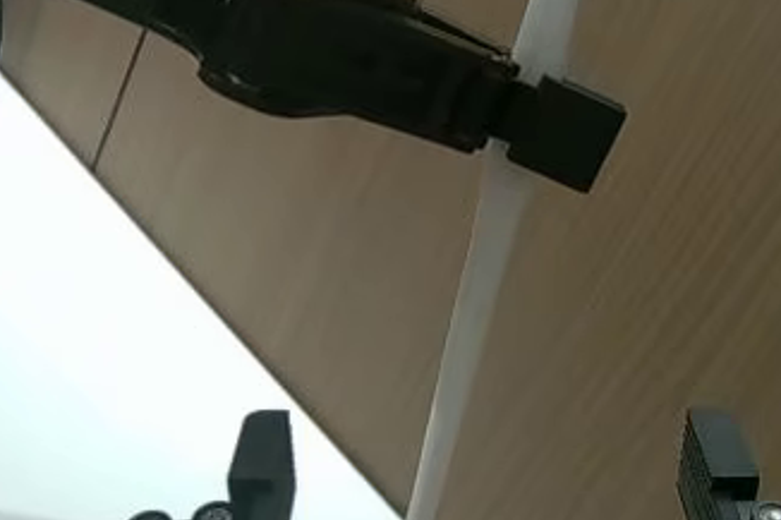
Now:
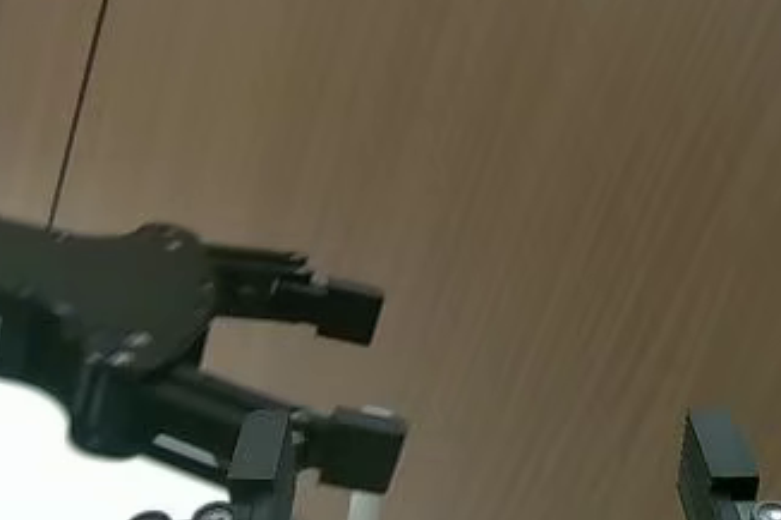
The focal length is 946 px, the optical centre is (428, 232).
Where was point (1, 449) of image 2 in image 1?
[51, 317]
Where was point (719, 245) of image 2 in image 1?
out of view
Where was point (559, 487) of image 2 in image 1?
[603, 430]
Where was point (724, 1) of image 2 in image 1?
out of view
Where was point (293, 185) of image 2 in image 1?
hidden
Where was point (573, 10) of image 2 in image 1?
out of view
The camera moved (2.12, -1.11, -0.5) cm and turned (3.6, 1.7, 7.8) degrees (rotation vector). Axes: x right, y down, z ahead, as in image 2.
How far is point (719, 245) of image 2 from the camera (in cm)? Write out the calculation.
Match in image 1: out of view, so can't triangulate
Estimated depth ≈ 39.2 cm
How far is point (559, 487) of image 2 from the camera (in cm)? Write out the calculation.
Match in image 1: (603, 430)
Lens distortion: small
With the camera's turn undone = (603, 430) rotated by (-3.6, -1.7, -7.8) degrees = (606, 467)
Disparity in x = 606 - 559 = 47 px
Pixels from centre = 606 - 428 = 178 px
Depth = (focal length · move right - pixels from centre · move ahead) / disparity = (946 · 2.12 - 178 · (-0.5)) / 47 = (2005.52 - (-89)) / 47 = 2094.52 / 47 = 44.6 cm
